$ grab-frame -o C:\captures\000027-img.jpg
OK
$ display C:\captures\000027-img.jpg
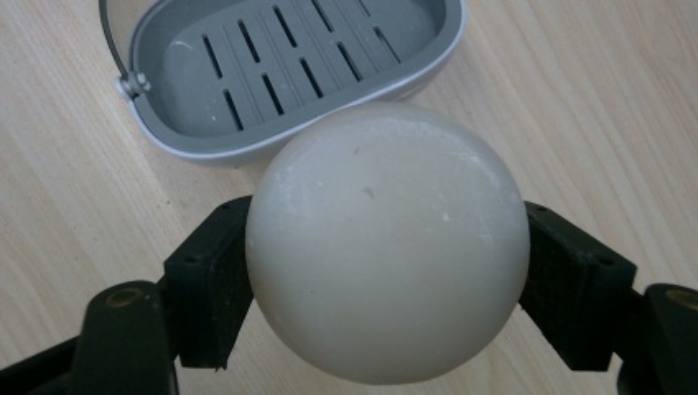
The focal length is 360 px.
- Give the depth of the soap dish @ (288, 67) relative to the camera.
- Around 14.1 centimetres
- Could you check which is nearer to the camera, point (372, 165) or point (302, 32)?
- Point (372, 165)
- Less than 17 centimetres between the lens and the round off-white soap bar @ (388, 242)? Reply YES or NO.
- YES
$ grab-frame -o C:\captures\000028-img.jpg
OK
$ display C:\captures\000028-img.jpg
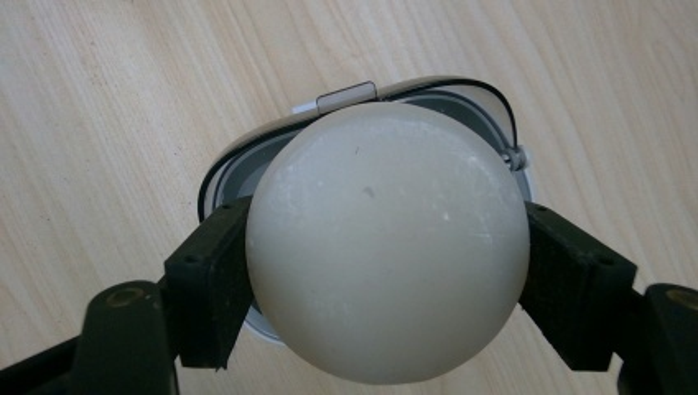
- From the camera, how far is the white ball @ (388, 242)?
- Around 7.3 centimetres
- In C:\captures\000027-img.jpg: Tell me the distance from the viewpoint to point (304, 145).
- Around 7.7 centimetres
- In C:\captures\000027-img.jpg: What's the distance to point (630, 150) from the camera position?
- Around 19.7 centimetres
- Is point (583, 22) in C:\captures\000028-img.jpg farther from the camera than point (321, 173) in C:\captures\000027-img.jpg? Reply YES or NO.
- YES
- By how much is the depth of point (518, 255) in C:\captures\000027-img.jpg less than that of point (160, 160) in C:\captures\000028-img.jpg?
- 9.8 centimetres
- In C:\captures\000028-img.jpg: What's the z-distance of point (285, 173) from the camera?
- Around 7.6 centimetres
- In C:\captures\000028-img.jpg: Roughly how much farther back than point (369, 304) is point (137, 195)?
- Around 10.1 centimetres
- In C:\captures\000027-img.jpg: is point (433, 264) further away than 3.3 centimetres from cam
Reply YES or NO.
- YES
